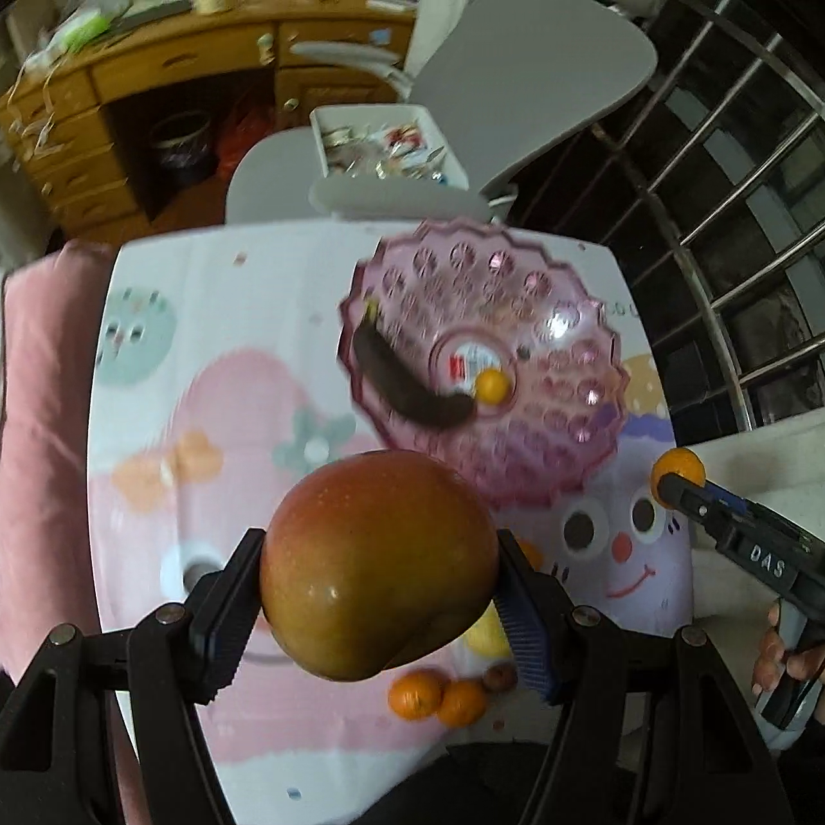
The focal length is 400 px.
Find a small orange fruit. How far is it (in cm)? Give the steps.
Position in the image: (490, 385)
Edge pixels: (493, 367), (493, 407)
Size in the image = 407 - 367 = 40 px
Physical size ≈ 3.6 cm
Distance from the camera = focal length * physical size / size in the image = 400 * 3.6 / 40 = 36.0 cm
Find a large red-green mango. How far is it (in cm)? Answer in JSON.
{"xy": [375, 565], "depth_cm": 8.2}
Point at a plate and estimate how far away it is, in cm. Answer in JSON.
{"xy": [504, 269], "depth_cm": 36.9}
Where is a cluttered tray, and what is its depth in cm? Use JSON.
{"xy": [382, 147], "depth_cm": 66.4}
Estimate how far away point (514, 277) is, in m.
0.37
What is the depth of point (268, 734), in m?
0.28
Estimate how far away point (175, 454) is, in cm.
32.4
